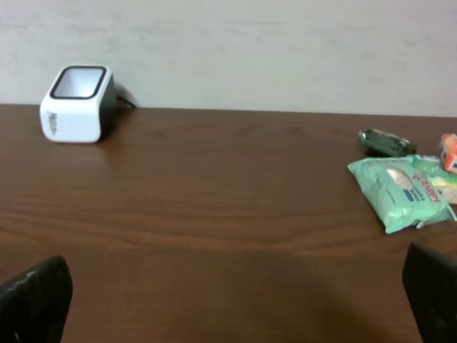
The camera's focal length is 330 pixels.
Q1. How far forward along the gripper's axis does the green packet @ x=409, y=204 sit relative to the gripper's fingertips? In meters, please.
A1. About 0.222 m

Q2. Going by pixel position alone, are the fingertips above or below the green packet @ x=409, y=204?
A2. Below

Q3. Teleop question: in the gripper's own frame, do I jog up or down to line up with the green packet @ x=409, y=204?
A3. Down

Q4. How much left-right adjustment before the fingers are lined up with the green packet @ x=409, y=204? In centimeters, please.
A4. 19.0 cm to the right

